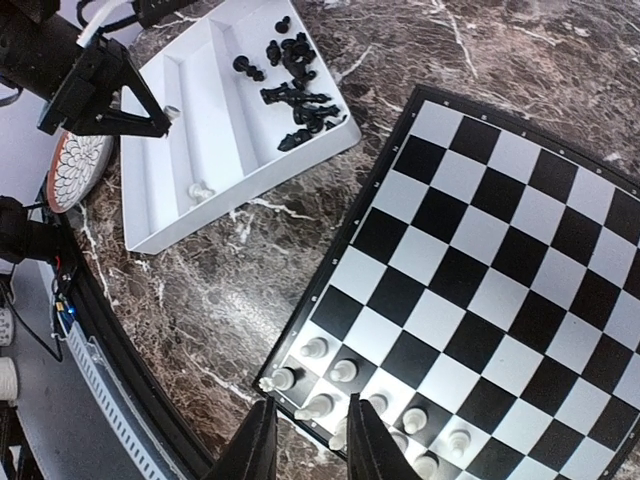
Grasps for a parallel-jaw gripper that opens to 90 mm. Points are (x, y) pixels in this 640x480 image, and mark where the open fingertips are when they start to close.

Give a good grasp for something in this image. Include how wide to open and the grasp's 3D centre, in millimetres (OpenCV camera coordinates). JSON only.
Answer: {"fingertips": [[298, 382], [341, 432]], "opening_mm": 49, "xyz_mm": [6, 120, 228]}

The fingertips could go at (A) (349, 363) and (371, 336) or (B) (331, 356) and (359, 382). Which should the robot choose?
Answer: B

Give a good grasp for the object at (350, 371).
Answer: [[329, 384], [359, 357]]

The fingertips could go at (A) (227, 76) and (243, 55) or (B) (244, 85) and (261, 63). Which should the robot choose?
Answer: B

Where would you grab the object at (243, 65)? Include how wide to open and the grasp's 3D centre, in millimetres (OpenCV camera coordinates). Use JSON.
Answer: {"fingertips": [[242, 84], [261, 61]], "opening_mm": 33, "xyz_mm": [-64, -184, 342]}

